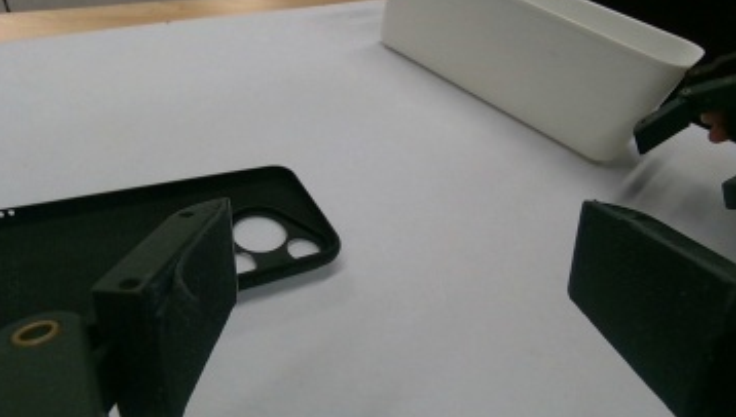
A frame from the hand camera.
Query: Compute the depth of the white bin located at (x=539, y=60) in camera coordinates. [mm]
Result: 376 millimetres from the camera.
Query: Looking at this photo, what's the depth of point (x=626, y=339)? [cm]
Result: It's 8.7 centimetres away.
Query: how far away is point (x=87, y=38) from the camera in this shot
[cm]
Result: I'd estimate 35.7 centimetres.
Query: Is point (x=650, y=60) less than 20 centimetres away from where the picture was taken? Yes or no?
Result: no
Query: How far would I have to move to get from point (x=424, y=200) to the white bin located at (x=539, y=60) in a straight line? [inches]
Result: It's about 7.0 inches.
